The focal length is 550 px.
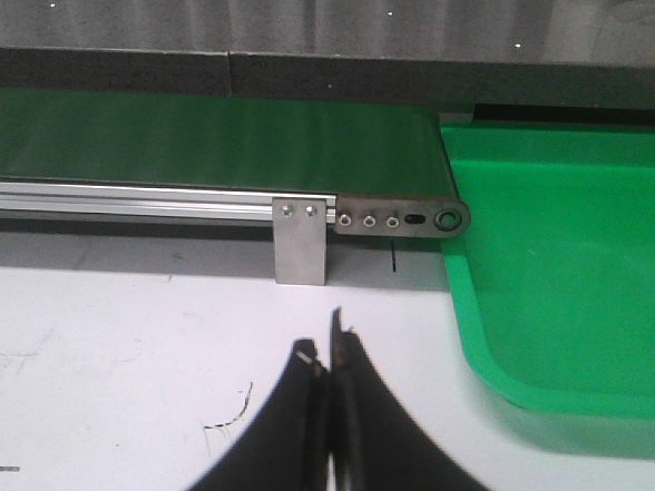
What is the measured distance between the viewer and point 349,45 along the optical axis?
0.50 metres

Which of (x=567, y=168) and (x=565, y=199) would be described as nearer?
(x=565, y=199)

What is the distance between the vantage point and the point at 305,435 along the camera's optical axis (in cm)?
7.7

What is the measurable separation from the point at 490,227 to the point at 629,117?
192 millimetres

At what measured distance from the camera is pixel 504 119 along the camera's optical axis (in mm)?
511

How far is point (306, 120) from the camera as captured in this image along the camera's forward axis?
41.7cm

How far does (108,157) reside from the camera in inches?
14.23

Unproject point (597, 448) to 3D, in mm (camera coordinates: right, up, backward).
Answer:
(132, -99, -276)

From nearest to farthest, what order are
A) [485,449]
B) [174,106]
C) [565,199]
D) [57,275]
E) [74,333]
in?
1. [485,449]
2. [74,333]
3. [57,275]
4. [174,106]
5. [565,199]

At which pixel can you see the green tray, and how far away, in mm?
(566, 287), 371 mm

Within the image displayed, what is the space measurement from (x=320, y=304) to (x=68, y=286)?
16.6cm

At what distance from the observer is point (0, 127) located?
394 millimetres

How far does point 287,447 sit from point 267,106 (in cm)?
39.1

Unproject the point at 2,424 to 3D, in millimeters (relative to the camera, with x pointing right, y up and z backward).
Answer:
(-162, -89, -276)

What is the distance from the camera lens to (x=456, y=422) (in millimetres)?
285

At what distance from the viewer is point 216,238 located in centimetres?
40.8

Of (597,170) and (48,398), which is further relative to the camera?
(597,170)
